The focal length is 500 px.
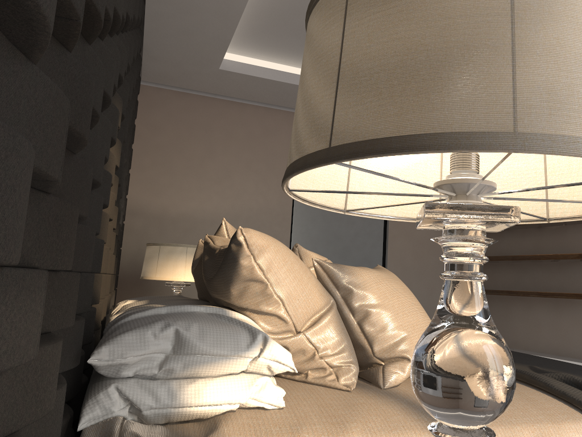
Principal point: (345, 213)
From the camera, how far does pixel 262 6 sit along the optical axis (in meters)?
3.28

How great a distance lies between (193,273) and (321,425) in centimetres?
115

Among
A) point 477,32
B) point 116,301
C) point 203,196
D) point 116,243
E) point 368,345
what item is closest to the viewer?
point 477,32

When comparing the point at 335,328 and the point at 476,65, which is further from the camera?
the point at 335,328

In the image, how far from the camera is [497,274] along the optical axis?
5102mm

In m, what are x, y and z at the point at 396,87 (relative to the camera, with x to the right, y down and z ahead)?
(0.05, -0.11, 0.45)

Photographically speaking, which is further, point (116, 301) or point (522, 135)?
point (116, 301)

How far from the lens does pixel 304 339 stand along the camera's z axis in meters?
1.42

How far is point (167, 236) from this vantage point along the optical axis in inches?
164

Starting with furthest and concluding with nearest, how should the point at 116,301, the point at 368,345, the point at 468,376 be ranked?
1. the point at 116,301
2. the point at 368,345
3. the point at 468,376

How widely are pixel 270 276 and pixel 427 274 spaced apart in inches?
151

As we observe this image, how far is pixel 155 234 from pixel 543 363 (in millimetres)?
3206

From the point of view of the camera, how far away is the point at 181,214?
4.23 m

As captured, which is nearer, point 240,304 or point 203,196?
point 240,304

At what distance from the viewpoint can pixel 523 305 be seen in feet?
15.7

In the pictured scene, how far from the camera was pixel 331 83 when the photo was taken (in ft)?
1.68

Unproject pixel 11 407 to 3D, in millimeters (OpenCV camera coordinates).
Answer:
(-401, 232, 599)

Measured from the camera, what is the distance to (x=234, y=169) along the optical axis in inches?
175

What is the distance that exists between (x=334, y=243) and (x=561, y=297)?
6.73 feet

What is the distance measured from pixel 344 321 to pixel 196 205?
3.03 meters

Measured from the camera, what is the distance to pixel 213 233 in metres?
4.31

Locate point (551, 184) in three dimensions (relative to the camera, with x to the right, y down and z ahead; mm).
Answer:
(324, -46, 789)

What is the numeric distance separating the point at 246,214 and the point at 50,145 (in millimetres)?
3940
